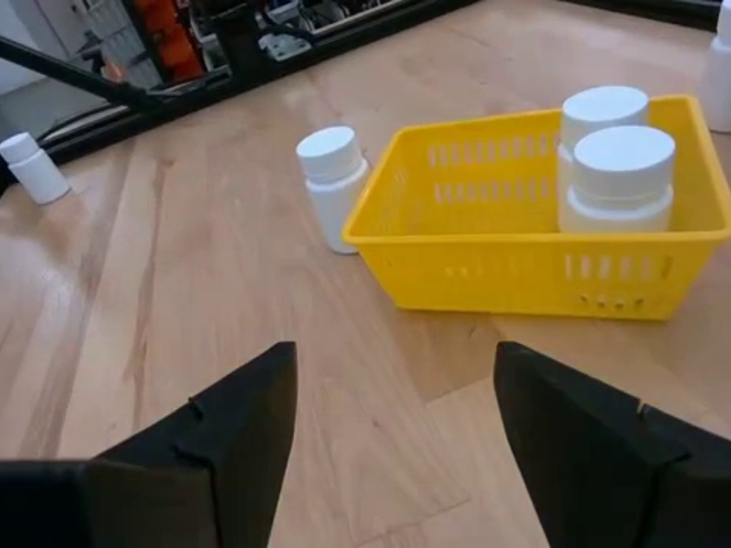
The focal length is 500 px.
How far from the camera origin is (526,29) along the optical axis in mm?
544

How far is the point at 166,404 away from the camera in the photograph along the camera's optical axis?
261mm

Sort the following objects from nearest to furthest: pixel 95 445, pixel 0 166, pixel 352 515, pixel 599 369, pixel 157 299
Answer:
pixel 352 515, pixel 599 369, pixel 95 445, pixel 157 299, pixel 0 166

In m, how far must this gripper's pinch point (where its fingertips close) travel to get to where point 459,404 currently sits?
0.118

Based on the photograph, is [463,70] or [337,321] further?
[463,70]

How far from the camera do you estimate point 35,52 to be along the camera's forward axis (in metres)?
0.578

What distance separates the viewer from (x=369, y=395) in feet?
0.760

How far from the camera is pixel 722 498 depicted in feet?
0.164

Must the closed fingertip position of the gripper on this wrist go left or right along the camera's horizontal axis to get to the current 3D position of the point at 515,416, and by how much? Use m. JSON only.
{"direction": "right", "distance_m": 0.022}

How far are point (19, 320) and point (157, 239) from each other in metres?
0.120

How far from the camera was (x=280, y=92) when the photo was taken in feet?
2.012

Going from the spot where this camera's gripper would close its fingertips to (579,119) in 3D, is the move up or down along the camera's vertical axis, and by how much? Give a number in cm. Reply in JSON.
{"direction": "up", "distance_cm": 8.8}

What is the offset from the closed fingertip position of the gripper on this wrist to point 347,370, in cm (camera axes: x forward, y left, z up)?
(13.7, 1.5, -2.9)

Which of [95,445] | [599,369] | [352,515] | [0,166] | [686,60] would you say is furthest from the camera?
[0,166]

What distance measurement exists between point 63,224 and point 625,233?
0.505 m

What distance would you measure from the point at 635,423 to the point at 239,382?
0.060m

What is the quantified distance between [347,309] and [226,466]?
0.713 feet

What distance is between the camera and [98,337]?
1.062 ft

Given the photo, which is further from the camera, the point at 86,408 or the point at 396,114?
the point at 396,114

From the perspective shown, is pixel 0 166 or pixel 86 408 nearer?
pixel 86 408

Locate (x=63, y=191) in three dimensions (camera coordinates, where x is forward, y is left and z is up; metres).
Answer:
(0.548, 0.347, 0.095)

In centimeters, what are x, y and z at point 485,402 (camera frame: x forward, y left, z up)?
(21.3, -5.1, -5.5)

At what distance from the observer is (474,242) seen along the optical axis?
0.669 ft

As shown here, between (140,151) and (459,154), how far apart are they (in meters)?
0.450

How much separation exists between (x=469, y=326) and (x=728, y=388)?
0.104 meters

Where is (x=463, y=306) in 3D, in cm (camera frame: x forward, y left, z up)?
(24.5, -4.8, -1.6)

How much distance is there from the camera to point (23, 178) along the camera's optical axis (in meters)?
0.521
